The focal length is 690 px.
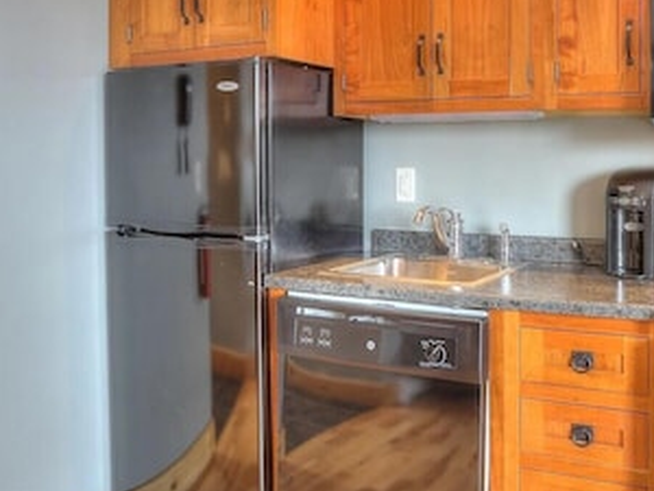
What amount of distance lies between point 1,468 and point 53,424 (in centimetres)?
19

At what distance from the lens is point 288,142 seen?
7.22 feet

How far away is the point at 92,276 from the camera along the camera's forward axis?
2.54 metres

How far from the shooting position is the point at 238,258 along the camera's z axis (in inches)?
84.9

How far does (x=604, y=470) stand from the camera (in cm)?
164

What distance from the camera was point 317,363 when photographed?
6.73 ft

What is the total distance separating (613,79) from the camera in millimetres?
1835

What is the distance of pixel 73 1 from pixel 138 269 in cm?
91

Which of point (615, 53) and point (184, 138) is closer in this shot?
point (615, 53)

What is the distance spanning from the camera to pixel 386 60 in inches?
88.5

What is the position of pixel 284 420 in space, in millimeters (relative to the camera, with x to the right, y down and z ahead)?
(-109, 504, 2142)

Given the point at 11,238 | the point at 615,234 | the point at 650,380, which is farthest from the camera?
the point at 11,238

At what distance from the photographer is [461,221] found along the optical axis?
241 centimetres

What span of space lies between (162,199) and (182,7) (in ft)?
2.10

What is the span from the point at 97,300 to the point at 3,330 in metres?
0.33

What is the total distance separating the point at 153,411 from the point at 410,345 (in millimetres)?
1005

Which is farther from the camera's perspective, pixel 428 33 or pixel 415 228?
pixel 415 228

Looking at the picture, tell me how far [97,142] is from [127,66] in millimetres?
281

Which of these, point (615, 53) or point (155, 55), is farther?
point (155, 55)

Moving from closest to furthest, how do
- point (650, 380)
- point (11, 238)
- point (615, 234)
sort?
point (650, 380), point (615, 234), point (11, 238)

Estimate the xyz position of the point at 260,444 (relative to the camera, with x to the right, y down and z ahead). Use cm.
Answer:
(-18, 58, 218)

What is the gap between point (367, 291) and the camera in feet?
6.32

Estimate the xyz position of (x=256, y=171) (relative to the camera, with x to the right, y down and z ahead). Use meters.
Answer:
(-0.20, -0.23, 2.11)
